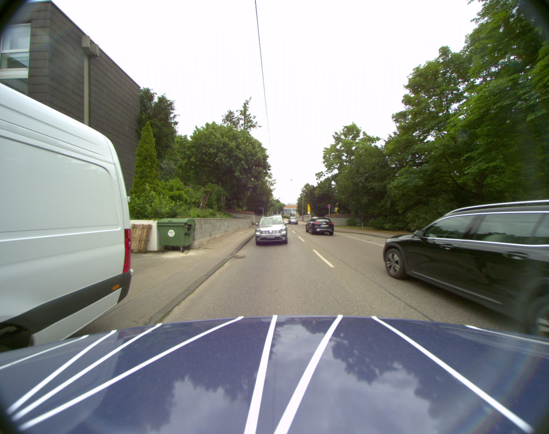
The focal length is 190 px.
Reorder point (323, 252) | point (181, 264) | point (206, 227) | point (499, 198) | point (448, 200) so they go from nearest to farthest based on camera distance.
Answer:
point (181, 264), point (323, 252), point (206, 227), point (499, 198), point (448, 200)

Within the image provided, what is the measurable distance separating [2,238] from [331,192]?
3937 centimetres

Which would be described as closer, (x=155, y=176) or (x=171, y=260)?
(x=171, y=260)

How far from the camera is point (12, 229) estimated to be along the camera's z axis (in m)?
1.49

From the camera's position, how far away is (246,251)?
386 inches

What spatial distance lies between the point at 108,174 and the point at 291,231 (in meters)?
17.6

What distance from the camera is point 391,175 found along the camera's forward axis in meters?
20.2

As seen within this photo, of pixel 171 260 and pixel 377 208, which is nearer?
pixel 171 260

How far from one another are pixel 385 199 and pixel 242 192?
18476 mm

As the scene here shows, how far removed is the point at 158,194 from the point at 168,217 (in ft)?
5.26

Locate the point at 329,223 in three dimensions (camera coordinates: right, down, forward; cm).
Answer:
(396, 33, 1429)

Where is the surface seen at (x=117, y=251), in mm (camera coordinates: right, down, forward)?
(-1941, 397, 2363)

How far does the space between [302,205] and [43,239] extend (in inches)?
2681

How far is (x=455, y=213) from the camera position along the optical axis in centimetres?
1565

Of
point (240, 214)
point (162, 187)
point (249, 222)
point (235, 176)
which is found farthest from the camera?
point (240, 214)

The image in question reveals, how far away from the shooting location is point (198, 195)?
1925 cm

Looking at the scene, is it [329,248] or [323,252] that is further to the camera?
[329,248]

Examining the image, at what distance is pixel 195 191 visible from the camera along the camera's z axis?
21041 mm

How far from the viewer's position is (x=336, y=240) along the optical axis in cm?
1292

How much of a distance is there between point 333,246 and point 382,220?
45.2 ft

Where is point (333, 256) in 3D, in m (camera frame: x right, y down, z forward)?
(2.34, 1.49, 7.75)

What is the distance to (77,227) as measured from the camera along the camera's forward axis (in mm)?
1983

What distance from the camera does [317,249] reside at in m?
9.23
